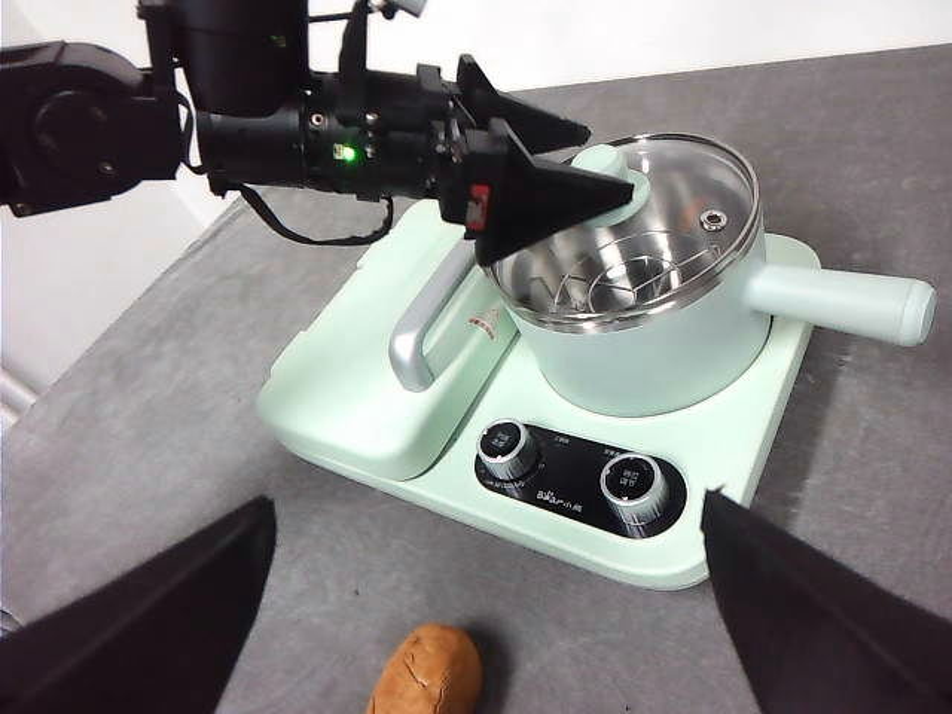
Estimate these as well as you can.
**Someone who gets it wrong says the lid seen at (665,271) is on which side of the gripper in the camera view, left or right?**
Left.

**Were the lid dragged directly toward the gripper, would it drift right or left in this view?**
Left.

